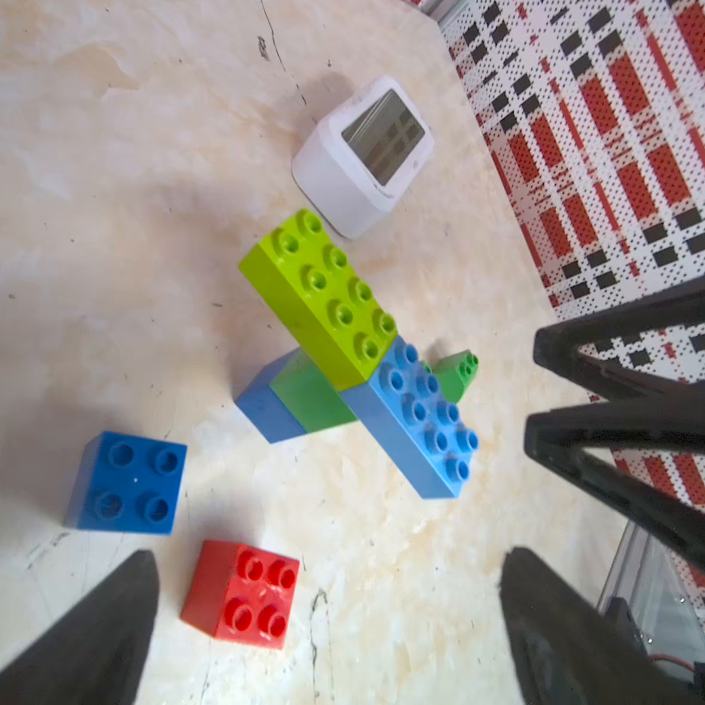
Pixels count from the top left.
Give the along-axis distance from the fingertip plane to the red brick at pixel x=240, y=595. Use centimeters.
approximately 3.8 centimeters
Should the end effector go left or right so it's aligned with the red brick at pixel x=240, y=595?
left
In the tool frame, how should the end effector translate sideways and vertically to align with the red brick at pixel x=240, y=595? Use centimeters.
left 3.5 centimeters, down 6.7 centimeters
